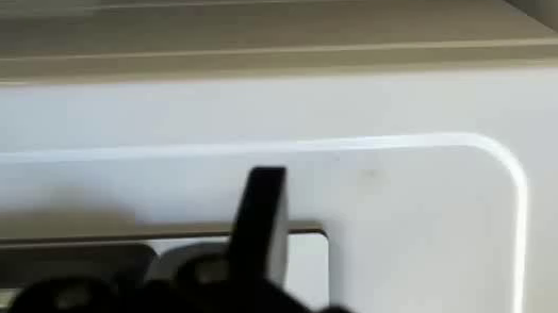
**Camera distance of the point at (440,128) in centimetres? Format: JSON**
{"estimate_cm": 38.8}

**What's the distance between the point at (23,61) and the point at (217,135) in centimetres? Format: JSON**
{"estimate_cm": 11.0}

**How far is the point at (250,149) located from the point at (440,128) in centimetres? Format: JSON**
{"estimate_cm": 9.6}

**How much distance separates the camera from the point at (217,135) in centimetres? Format: JSON**
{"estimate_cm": 39.2}

**What's the z-distance of the point at (458,0) from the camera in centimetres? Format: JSON**
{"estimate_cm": 54.4}

**Is the point at (23,61) less than 78 centimeters from the camera? Format: JSON**
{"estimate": true}

**The point at (250,149) — depth in centimetres? Format: JSON**
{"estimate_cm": 39.5}

